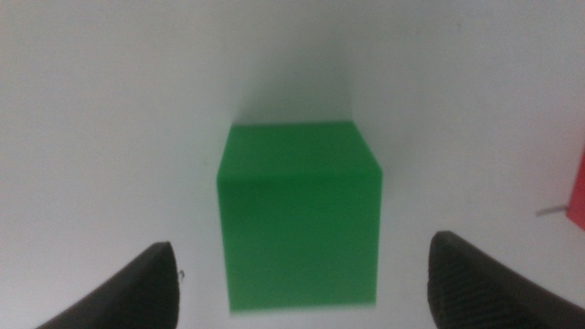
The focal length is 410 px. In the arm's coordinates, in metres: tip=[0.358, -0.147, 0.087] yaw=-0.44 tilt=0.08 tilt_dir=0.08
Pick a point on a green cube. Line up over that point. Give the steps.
Green cube: at (301, 217)
Spot straight below the gripper: (308, 259)
Offset right in the image ≈ -0.001 m
Offset up in the image ≈ 0.014 m
Image right, in the arm's axes = (cos(yaw), sin(yaw)) = (cos(-0.44), sin(-0.44)) = (0.905, -0.426)
Image up, in the arm's axes = (-sin(yaw), cos(yaw)) = (0.426, 0.905)
Move = offset right * image right + offset up * image up = -0.001 * (0.905, -0.426) + 0.014 * (0.426, 0.905) = (0.005, 0.013) m
Target = tip + move = (0.358, -0.147) + (0.005, 0.013) = (0.363, -0.134) m
Distance to move = sqrt(0.005^2 + 0.013^2) = 0.014 m
Lined up before moving (within 0.02 m)? 0.014 < 0.02, so yes
